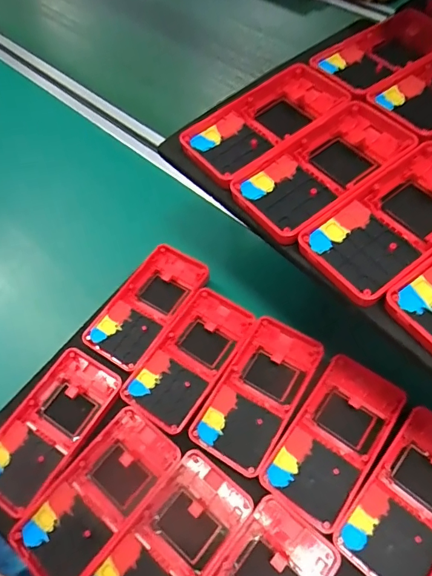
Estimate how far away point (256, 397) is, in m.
0.351
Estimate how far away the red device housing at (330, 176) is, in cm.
30.1
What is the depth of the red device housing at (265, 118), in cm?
33.4
